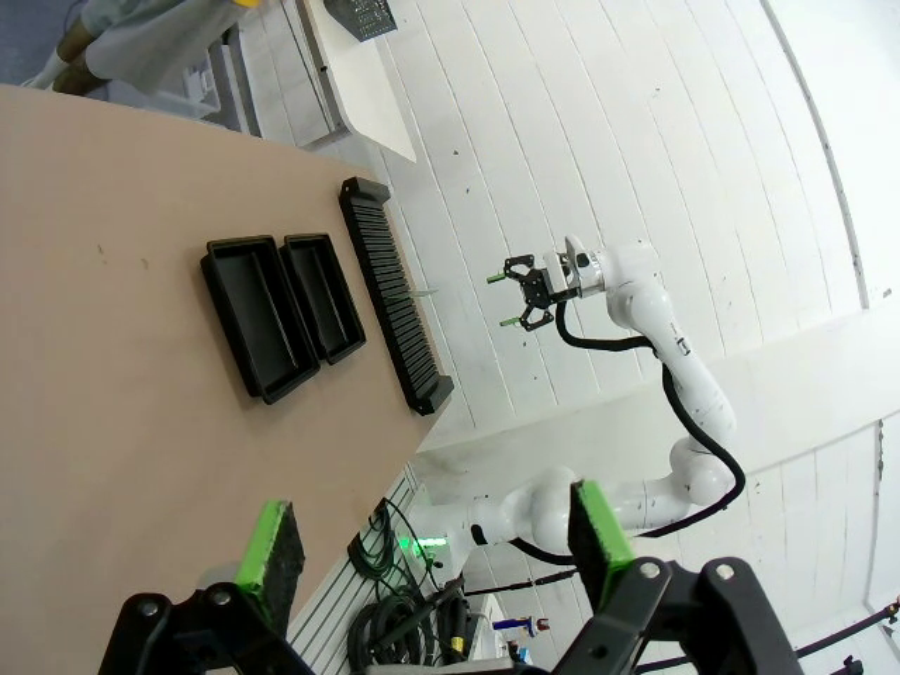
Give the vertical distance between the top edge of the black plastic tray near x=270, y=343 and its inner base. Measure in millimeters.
26
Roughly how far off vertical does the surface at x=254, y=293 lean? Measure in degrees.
88
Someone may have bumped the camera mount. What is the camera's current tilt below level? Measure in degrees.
15
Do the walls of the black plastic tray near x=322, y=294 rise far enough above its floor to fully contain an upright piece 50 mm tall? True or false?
False.
